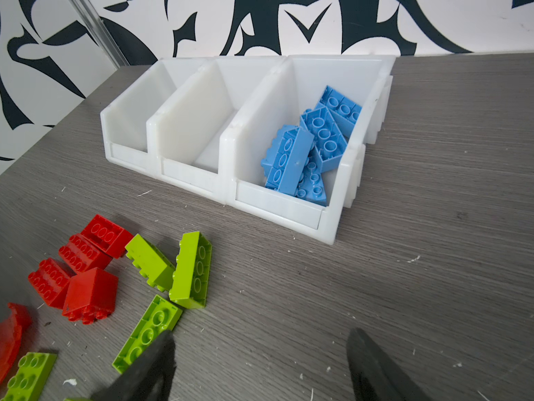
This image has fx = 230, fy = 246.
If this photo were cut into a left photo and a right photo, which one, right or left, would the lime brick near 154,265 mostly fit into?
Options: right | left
left

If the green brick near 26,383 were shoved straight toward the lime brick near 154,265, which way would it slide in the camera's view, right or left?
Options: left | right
right

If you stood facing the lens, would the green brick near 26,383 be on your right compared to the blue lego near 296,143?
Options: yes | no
yes

